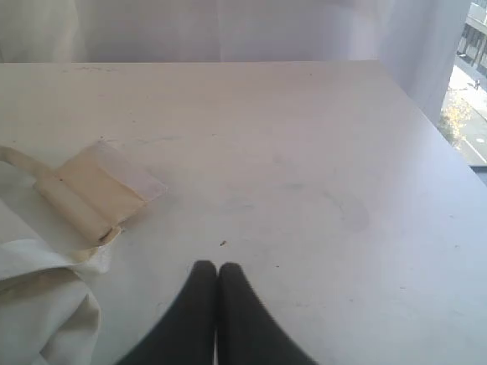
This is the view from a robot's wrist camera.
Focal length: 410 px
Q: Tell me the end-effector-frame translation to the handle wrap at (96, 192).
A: 10.7 cm left, 6.8 cm down, 25.0 cm forward
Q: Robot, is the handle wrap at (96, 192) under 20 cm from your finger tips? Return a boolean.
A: false
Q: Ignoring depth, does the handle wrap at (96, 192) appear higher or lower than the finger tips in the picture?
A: higher
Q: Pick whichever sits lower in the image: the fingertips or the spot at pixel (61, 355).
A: the spot at pixel (61, 355)
